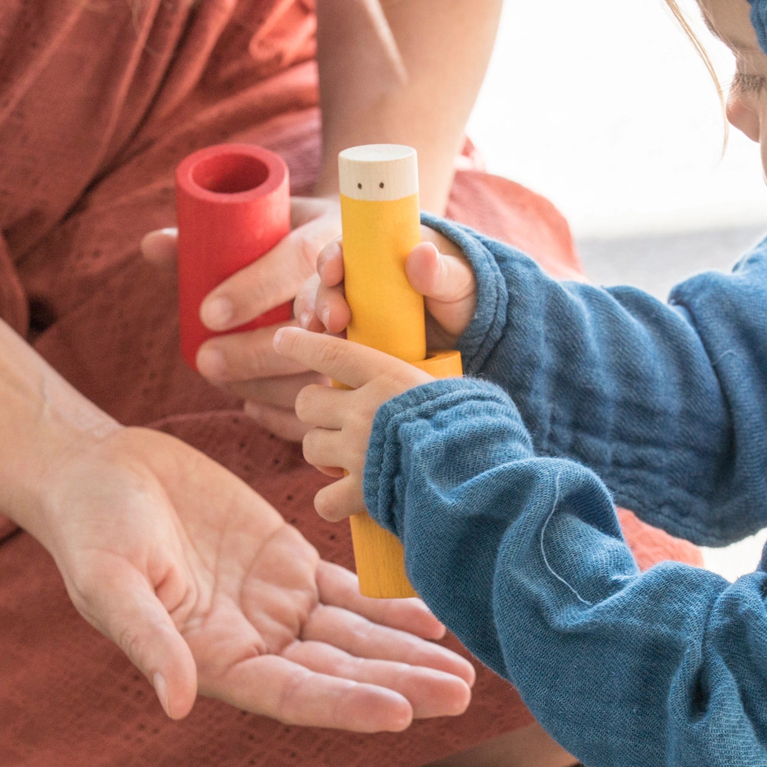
The red wooden cylinder at x=226, y=228 has a width of 0.041 metres.
The actual length of the red wooden cylinder at x=226, y=228 is close to 0.087 metres.
Along its longest axis, the wooden toy cylinder at x=384, y=310 measures 0.144 metres.
The distance between the lens and the wooden toy cylinder at x=384, y=310 is 0.480 metres.
